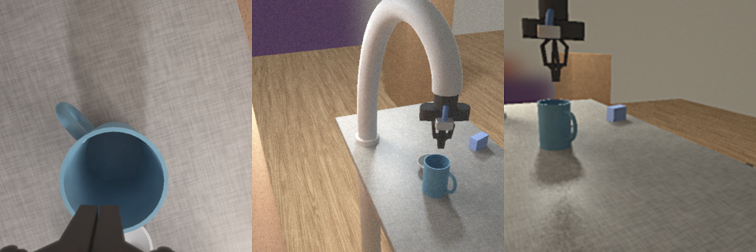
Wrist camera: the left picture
The mug is located 5.9 in from the end effector's fingertips.
